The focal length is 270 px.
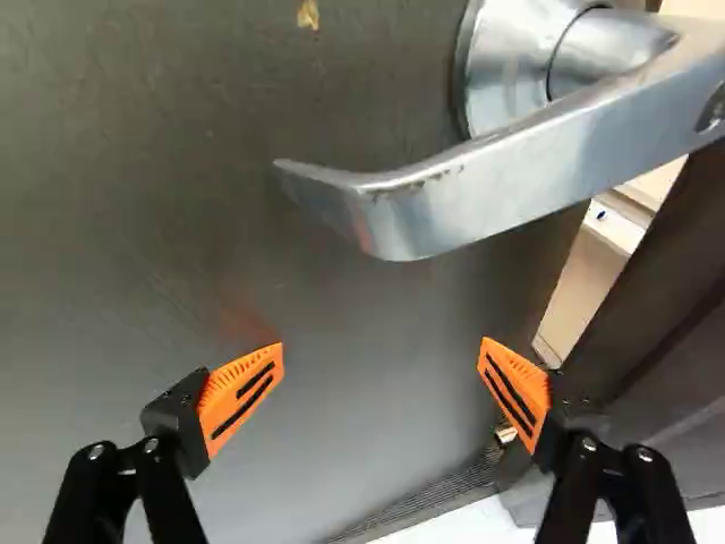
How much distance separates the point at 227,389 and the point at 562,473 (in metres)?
0.142

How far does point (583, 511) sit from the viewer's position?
8.0 cm

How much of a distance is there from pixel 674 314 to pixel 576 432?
117 mm

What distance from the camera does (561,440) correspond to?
0.108m

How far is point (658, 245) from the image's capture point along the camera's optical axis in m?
0.162

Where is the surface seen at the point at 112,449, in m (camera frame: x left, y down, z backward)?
(0.097, 0.062, -0.098)

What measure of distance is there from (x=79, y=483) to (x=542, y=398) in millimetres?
179

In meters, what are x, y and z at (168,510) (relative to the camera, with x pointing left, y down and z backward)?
(0.062, 0.070, -0.080)

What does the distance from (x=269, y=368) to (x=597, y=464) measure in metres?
0.172

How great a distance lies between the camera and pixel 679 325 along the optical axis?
155 millimetres

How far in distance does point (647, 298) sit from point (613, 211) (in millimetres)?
417

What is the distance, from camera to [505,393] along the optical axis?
0.486 ft

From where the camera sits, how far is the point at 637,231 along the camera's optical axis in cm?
43.0

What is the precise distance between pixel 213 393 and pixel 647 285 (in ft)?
0.868

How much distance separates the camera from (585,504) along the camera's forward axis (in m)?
0.082

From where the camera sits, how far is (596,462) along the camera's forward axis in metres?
0.096

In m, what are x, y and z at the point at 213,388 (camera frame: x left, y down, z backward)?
(0.075, 0.050, -0.127)

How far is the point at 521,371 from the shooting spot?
0.460ft
